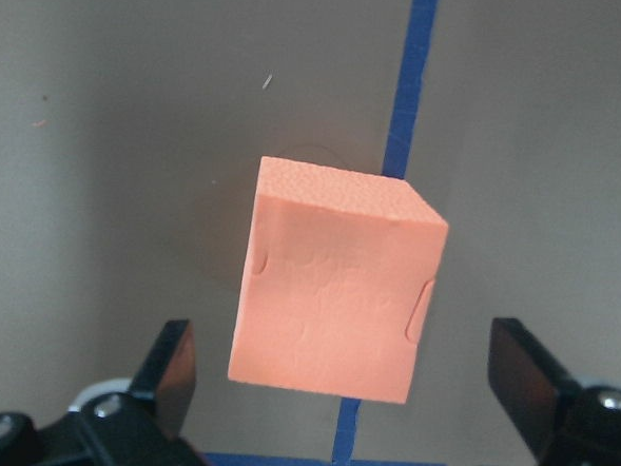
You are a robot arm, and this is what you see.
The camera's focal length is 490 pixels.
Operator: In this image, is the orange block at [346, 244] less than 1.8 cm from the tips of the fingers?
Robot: No
